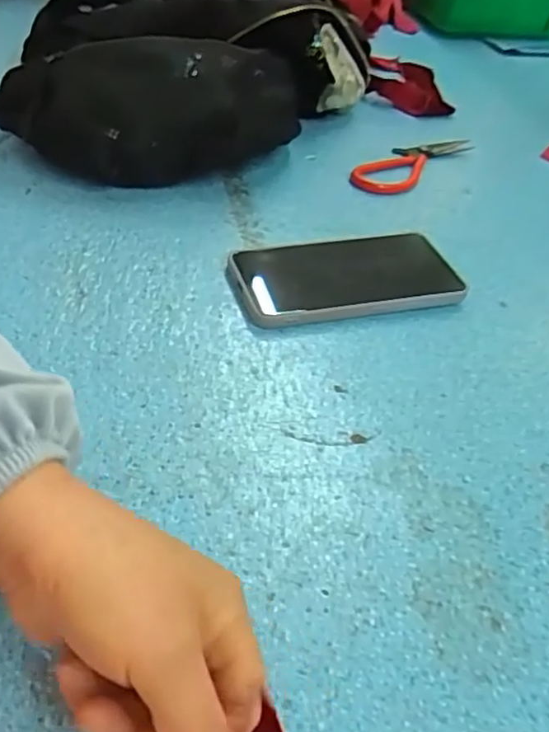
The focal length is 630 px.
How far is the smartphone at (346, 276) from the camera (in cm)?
46.4
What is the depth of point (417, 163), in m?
0.608
